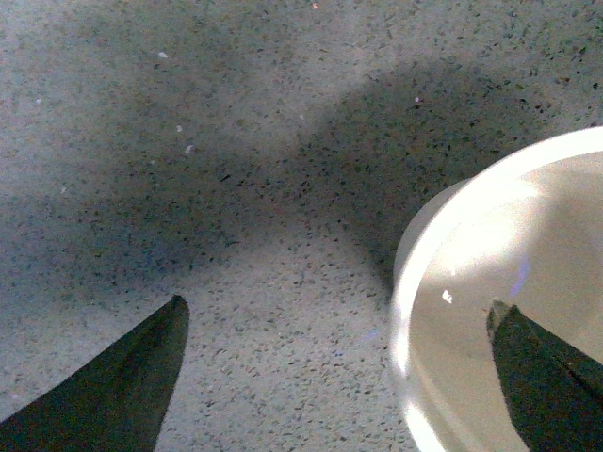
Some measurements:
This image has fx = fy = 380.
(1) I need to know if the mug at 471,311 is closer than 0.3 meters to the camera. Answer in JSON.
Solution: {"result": true}
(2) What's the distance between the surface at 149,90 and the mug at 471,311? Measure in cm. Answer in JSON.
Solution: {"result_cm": 18.0}
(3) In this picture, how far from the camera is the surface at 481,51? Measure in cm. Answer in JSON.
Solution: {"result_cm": 15.6}
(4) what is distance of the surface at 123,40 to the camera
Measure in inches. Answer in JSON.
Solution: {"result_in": 7.1}
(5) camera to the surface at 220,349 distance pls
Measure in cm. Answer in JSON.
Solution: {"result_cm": 18.2}
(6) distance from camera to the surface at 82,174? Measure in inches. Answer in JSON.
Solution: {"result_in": 7.3}
